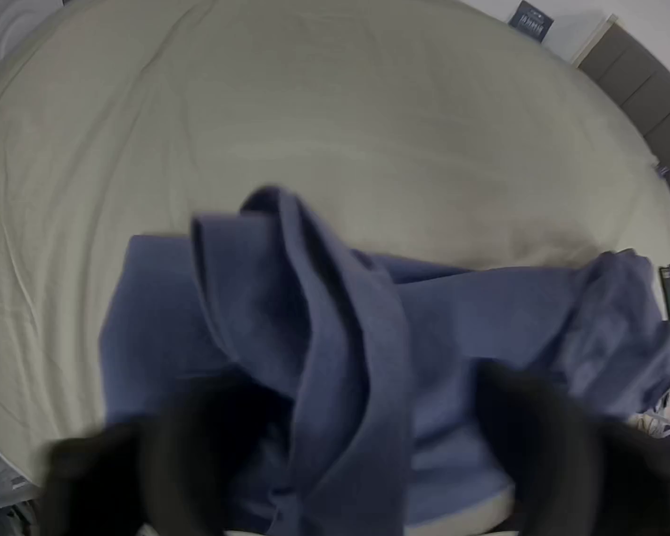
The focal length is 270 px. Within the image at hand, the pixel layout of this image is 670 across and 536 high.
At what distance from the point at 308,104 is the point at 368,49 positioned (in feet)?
0.42

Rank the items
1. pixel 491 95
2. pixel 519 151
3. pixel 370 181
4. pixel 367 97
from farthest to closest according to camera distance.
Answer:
pixel 491 95 > pixel 519 151 > pixel 367 97 > pixel 370 181

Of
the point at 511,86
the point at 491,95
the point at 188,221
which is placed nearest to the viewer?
the point at 188,221

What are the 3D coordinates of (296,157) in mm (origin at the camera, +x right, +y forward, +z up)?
(-26, 162, 70)

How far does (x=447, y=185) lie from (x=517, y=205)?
7.4cm

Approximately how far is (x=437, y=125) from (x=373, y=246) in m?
0.13

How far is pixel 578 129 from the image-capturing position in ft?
0.91

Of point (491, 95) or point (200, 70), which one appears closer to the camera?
point (200, 70)

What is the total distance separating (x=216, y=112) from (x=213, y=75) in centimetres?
5.4

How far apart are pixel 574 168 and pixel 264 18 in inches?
17.17

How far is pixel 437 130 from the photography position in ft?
0.64

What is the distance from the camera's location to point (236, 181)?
15.1cm

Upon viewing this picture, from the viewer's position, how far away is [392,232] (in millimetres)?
159

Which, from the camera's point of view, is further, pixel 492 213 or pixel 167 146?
pixel 492 213

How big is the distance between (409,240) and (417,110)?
12.9 centimetres

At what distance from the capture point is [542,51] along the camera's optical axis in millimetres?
444

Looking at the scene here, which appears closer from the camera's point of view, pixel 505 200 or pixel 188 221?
pixel 188 221

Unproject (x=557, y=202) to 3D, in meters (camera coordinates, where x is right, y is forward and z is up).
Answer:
(0.224, 0.201, 0.063)

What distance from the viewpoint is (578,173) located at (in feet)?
0.76

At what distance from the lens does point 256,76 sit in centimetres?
18.0

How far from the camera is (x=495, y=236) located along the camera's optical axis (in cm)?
17.3

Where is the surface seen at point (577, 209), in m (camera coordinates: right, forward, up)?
(0.267, 0.208, 0.059)

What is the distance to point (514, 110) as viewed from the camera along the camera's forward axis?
23.8cm
